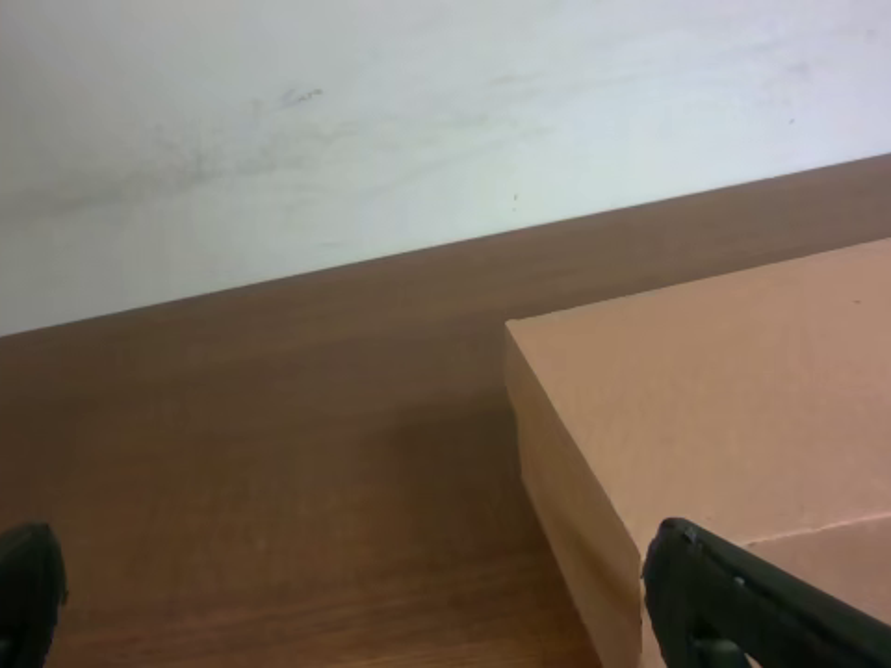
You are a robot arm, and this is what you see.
**Looking at this frame, should the TCP go left to align with the box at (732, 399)?**
no

**Say the depth of the box. Roughly is fine.**
8in

